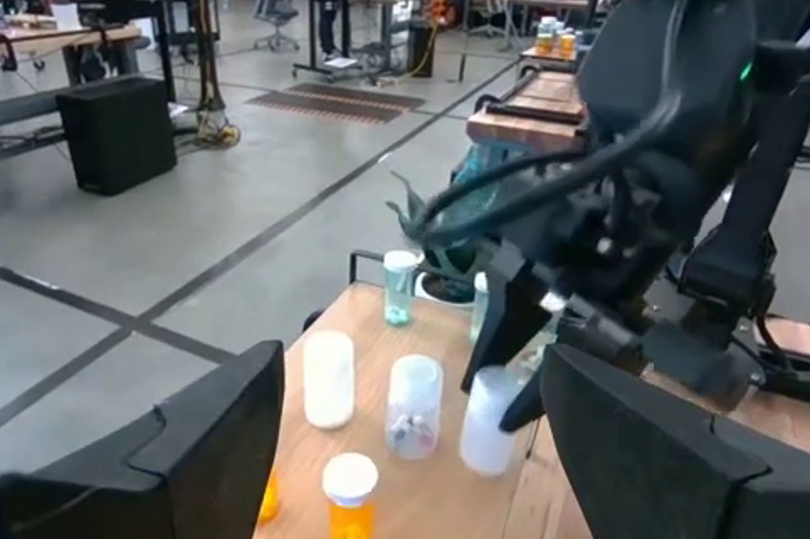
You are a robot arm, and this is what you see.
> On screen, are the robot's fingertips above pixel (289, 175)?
No.
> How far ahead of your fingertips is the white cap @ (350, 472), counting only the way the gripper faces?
Approximately 11.8 centimeters.
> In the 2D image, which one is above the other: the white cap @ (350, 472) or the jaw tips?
The jaw tips.
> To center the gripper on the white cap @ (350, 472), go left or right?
Left.
